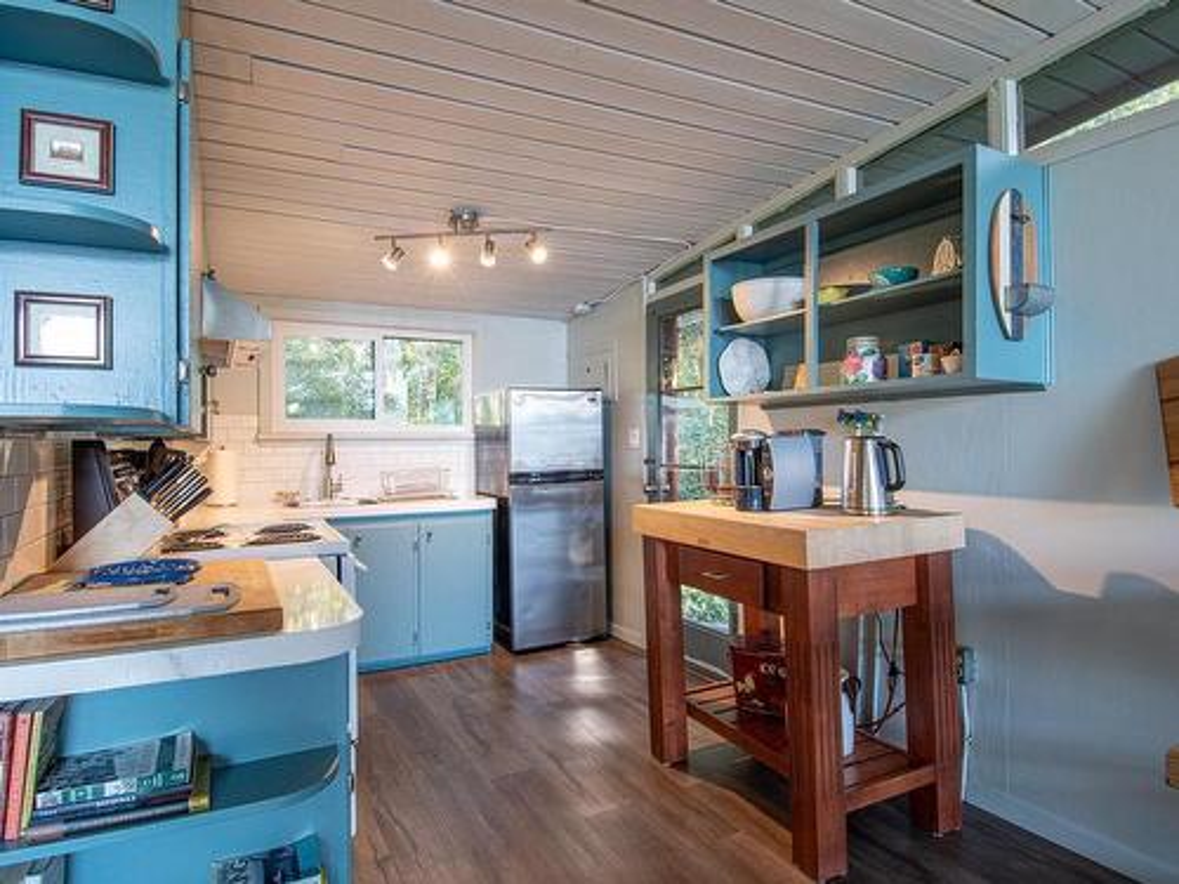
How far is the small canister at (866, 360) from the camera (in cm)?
214.1
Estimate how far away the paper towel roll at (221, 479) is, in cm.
369.1
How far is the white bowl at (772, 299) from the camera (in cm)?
246.7
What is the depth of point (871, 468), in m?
2.094
